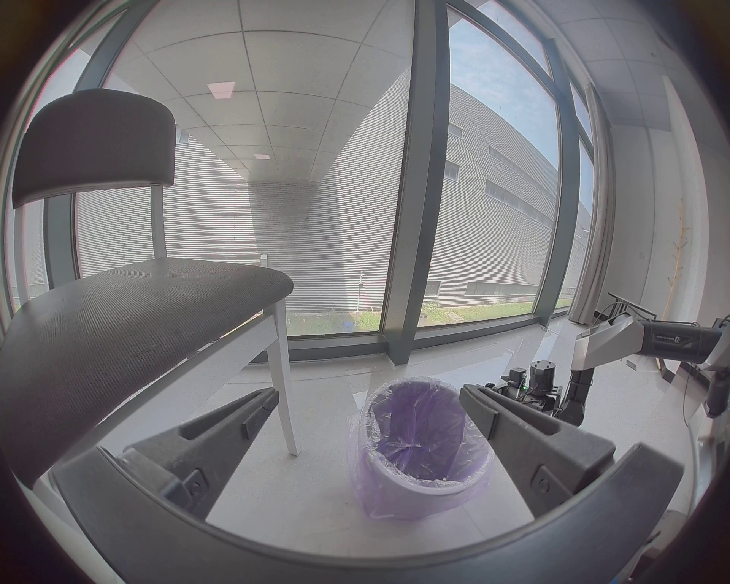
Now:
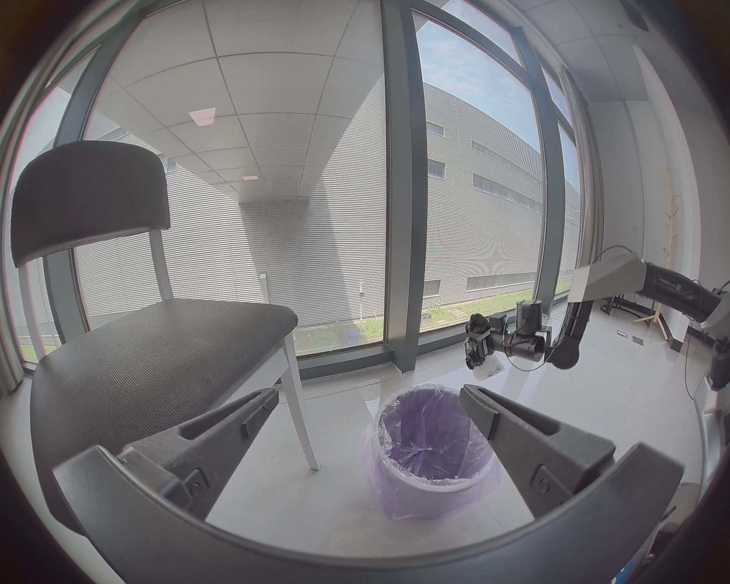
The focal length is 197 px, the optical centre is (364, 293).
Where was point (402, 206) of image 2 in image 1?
[411, 201]
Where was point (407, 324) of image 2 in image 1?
[406, 317]
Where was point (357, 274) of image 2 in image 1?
[358, 265]
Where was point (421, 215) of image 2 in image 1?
[430, 211]
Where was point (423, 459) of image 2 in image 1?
[410, 456]
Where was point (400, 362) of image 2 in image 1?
[394, 354]
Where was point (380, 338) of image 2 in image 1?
[375, 329]
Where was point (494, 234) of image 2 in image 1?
[500, 242]
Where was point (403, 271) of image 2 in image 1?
[406, 266]
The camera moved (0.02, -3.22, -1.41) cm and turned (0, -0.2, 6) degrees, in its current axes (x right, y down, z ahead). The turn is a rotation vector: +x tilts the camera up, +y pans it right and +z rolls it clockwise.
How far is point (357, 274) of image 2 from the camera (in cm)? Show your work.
Same point in image 1: (358, 265)
Lens distortion: small
Corrected for the turn = (358, 265) rotated by (0, 0.2, -6) degrees = (356, 266)
Shift in y = 266 - 274 = -8 px, too small to triangulate
Depth: about 77.7 cm
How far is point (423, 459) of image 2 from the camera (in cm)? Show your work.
Same point in image 1: (410, 456)
Lens distortion: too large to triangulate
Depth: about 30.9 cm
